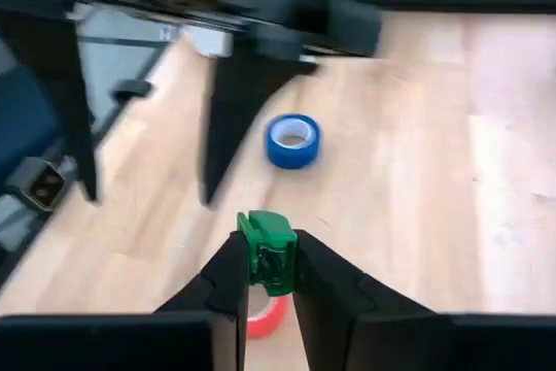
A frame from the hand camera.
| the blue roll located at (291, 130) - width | 56 millimetres |
